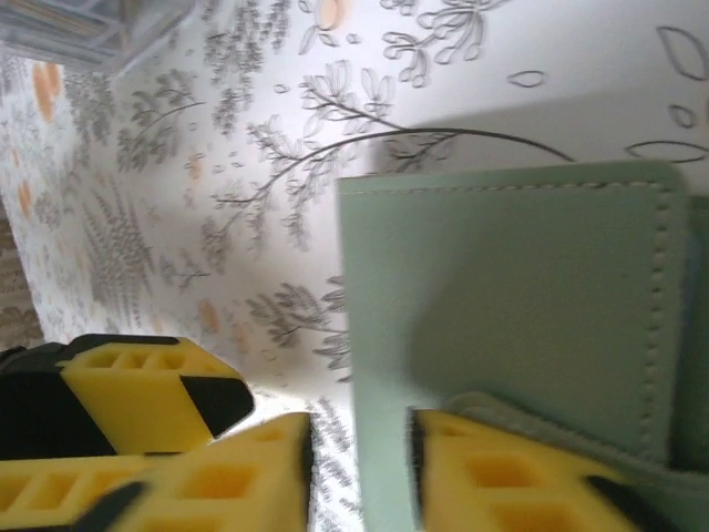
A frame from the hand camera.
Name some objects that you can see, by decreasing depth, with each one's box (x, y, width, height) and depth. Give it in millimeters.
- clear plastic box: [0, 0, 195, 73]; 174 mm
- green leather wallet: [339, 162, 370, 370]; 70 mm

